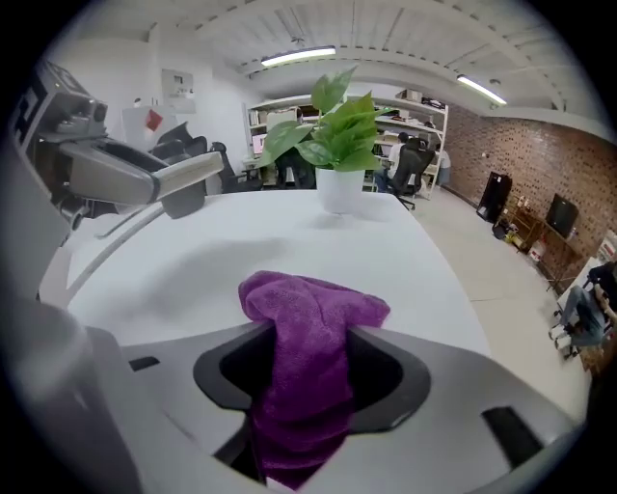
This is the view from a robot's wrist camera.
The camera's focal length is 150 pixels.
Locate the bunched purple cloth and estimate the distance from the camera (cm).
(311, 314), 10 centimetres
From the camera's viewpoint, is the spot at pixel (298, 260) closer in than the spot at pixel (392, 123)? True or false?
true
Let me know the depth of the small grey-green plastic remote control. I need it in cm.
small grey-green plastic remote control not found
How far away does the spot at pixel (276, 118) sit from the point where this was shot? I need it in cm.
101 centimetres
